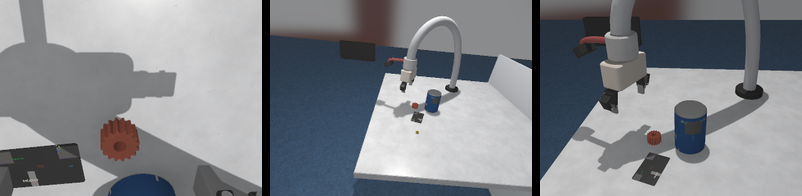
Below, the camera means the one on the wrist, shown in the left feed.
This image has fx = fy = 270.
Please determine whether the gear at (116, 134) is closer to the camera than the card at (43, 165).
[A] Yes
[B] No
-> A
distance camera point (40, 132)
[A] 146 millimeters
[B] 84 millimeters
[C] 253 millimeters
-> C
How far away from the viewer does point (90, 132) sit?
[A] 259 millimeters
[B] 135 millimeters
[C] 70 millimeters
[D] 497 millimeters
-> A
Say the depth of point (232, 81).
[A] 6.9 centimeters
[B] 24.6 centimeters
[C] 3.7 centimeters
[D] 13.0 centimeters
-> B
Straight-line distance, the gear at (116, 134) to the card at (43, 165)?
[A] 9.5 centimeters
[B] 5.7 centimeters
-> A
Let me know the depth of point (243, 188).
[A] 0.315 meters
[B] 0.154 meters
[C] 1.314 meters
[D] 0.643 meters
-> A
